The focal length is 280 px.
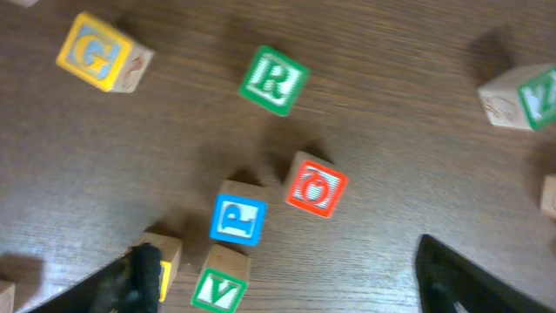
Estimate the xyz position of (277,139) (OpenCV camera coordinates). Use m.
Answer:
(-0.001, -0.012, 0.199)

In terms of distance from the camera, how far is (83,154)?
194 millimetres

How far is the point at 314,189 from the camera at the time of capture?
0.175 metres

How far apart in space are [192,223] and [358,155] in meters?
0.131

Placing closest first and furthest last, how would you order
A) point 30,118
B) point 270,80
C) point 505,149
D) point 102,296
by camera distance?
point 102,296 → point 270,80 → point 30,118 → point 505,149

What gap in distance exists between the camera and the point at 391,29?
0.620ft

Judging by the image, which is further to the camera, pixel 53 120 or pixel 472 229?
pixel 472 229

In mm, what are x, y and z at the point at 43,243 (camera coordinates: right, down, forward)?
(-171, 64, 204)

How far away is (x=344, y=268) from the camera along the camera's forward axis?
0.727 ft

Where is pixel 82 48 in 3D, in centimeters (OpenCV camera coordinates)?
(-10.6, -5.8, 15.2)

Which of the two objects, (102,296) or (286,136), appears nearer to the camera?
(102,296)

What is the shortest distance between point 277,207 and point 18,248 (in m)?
0.190

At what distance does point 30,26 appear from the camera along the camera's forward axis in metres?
0.177

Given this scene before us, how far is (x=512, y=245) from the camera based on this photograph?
0.742 feet

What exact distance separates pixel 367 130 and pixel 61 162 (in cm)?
21.5

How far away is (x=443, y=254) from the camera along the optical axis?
0.276 ft

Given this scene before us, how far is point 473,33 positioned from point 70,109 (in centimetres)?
27.8

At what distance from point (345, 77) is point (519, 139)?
0.465ft

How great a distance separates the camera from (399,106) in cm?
19.9

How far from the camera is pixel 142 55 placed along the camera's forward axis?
170mm

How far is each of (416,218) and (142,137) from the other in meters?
0.210

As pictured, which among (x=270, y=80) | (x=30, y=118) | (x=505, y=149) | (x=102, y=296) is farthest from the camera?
(x=505, y=149)
